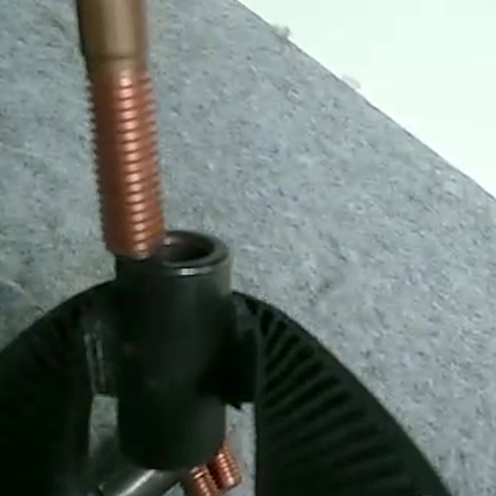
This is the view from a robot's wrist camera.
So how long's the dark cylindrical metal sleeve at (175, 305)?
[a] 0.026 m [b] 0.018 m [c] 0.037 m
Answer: [c] 0.037 m
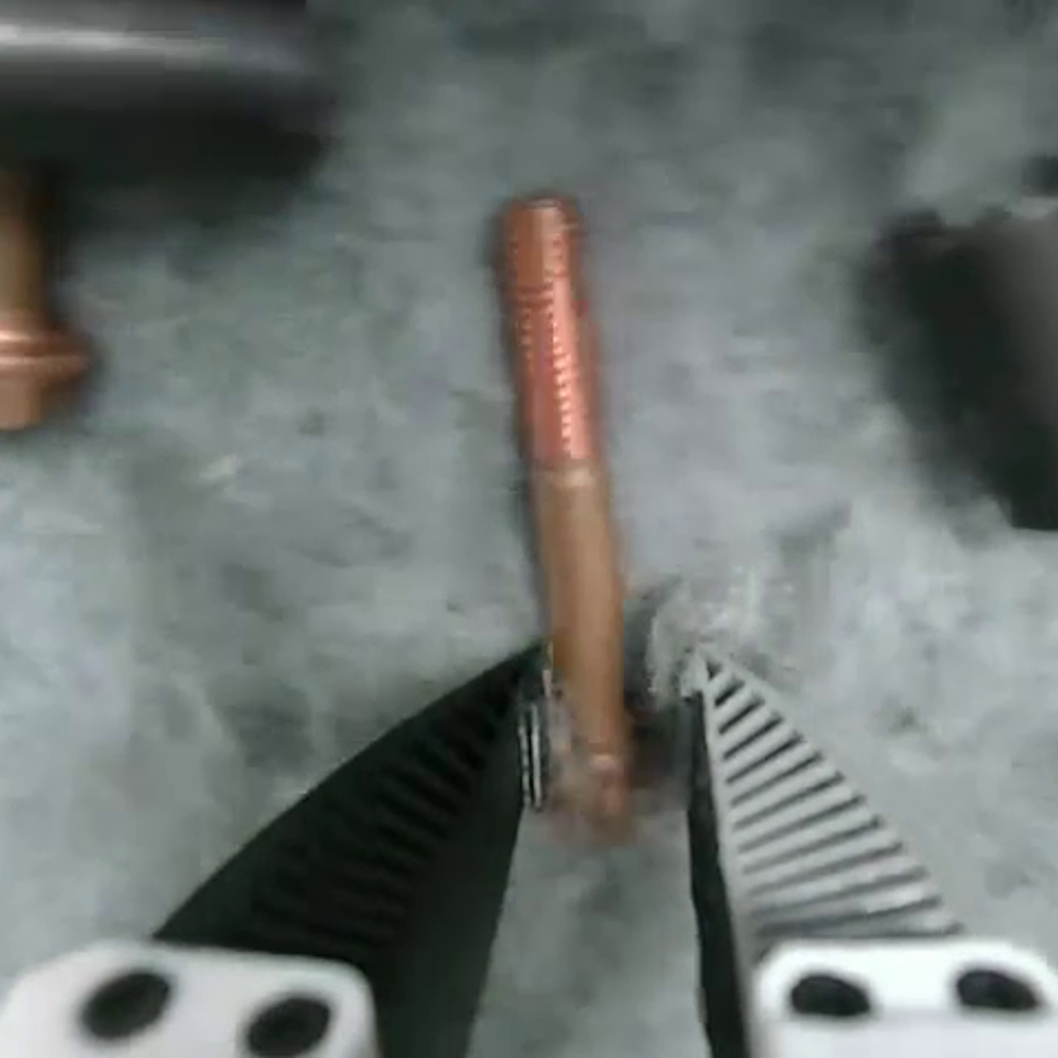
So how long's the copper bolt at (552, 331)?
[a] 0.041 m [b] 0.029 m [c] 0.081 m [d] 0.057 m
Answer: [c] 0.081 m
